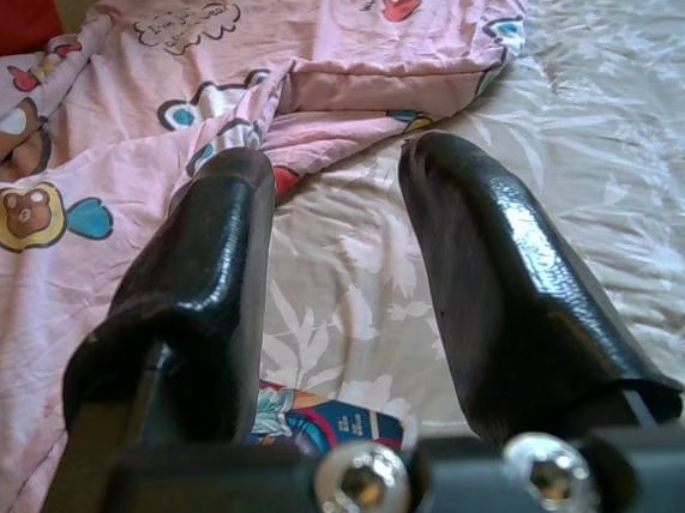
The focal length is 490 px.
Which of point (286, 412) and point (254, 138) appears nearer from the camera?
point (286, 412)

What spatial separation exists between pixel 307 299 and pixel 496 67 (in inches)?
15.29

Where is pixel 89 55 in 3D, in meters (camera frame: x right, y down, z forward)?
(-0.353, -0.280, 0.658)

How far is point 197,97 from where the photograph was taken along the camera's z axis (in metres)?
0.60

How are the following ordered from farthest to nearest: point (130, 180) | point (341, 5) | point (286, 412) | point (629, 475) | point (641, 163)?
point (341, 5) → point (641, 163) → point (130, 180) → point (286, 412) → point (629, 475)

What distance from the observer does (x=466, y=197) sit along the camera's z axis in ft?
0.23

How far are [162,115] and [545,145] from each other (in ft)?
1.54

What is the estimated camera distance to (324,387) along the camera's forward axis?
0.41 m

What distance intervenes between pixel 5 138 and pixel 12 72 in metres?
0.14

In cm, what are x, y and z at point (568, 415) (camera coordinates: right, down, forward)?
(3.4, 2.4, 7.4)

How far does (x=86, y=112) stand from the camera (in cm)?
56.5

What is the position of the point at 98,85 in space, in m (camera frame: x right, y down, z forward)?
(-0.313, -0.220, 0.608)

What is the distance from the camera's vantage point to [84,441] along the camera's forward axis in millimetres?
64

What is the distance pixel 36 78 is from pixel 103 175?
11.23 inches

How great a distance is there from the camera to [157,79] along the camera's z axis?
2.047 feet

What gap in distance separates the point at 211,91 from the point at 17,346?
1.244ft

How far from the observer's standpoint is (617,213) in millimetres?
529

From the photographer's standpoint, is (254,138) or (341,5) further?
(341,5)

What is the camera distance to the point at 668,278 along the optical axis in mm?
482

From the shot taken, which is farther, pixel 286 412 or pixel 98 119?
pixel 98 119

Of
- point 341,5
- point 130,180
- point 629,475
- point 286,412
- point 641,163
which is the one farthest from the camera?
point 341,5

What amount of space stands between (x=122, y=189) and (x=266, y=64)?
0.29 metres

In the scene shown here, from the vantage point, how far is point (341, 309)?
45.1cm
